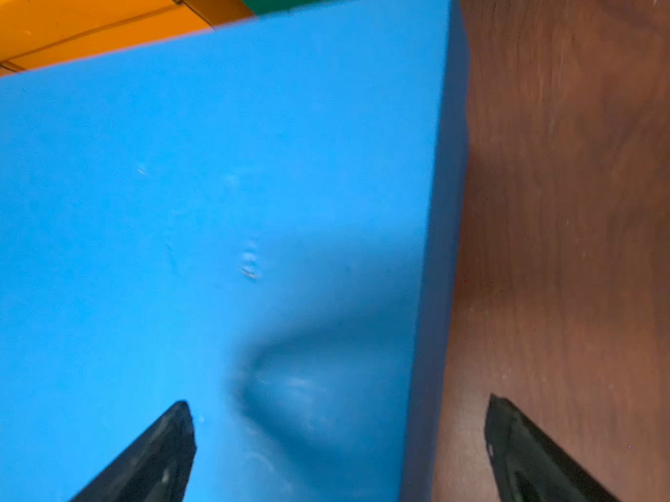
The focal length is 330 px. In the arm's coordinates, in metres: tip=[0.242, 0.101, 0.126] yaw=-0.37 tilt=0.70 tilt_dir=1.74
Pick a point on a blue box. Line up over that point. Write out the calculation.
Blue box: at (204, 195)
Where the gripper would land: (348, 422)
Offset right in the picture ~ -0.056 m
Offset up in the picture ~ 0.066 m
Picture right, in the arm's axes = (cos(yaw), sin(yaw)) = (cos(-0.37), sin(-0.37)) = (0.932, -0.362)
Picture up, in the arm's axes = (-sin(yaw), cos(yaw)) = (0.362, 0.932)
Move = offset right * picture right + offset up * picture up = -0.056 * (0.932, -0.362) + 0.066 * (0.362, 0.932) = (-0.028, 0.082) m
New position = tip + move = (0.242, 0.101) + (-0.028, 0.082) = (0.214, 0.183) m
Distance to move = sqrt((-0.028)**2 + 0.082**2) = 0.087 m
Lined up to begin with (within 0.02 m)? 0.087 >= 0.02, so no
